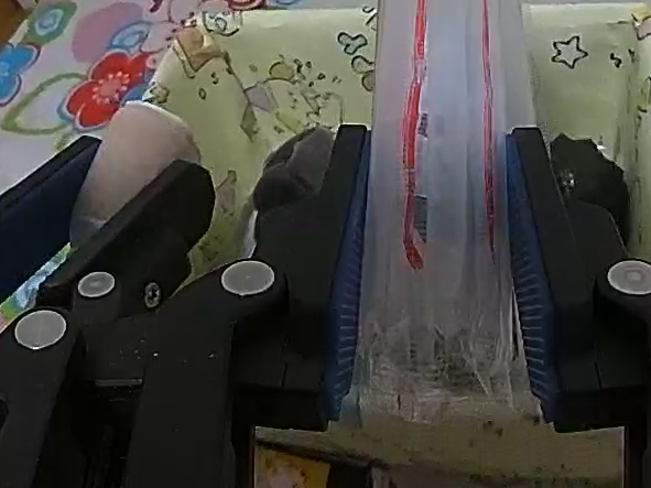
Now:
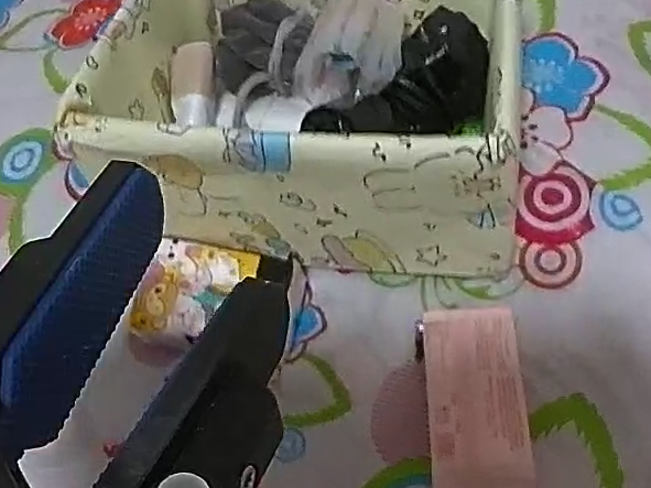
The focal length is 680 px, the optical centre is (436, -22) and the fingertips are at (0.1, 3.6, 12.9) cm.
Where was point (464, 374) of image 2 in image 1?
out of view
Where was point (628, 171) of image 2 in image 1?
out of view
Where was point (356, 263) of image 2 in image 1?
[453, 467]
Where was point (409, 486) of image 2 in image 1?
out of view
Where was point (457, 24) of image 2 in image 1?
[587, 162]
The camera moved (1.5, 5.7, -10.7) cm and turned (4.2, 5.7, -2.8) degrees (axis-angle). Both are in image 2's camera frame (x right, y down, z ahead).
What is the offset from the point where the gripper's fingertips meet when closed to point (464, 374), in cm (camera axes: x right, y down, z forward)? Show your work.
Same point in image 1: out of view, so can't triangulate
Depth by eye ≈ 24.5 cm
Right of the camera ≈ 1.1 cm
Down from the camera ≈ 16.3 cm
From the fingertips = (right, down, depth) − fingertips = (1.1, 16.3, 24.5) − (0.1, 3.6, 12.9) = (1.0, 12.7, 11.6) cm
Between the fingers? no
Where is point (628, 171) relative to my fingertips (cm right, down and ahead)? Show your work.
Same point in image 1: out of view, so can't triangulate
Depth by eye ≈ 33.6 cm
Right of the camera ≈ 10.0 cm
Down from the camera ≈ 10.1 cm
From the fingertips = (right, down, depth) − fingertips = (10.0, 10.1, 33.6) − (0.1, 3.6, 12.9) = (9.9, 6.5, 20.7) cm
Between the fingers? no
